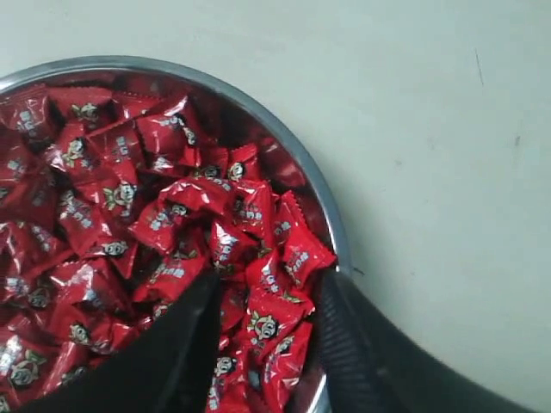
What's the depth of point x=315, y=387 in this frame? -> 196 millimetres.
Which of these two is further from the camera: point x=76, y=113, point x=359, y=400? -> Point x=76, y=113.
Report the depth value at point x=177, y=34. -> 273 millimetres.
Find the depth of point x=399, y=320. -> 242 millimetres.
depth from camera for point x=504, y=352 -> 244 millimetres.
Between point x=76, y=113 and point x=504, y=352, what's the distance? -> 270 millimetres.
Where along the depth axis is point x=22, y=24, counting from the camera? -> 264 millimetres.
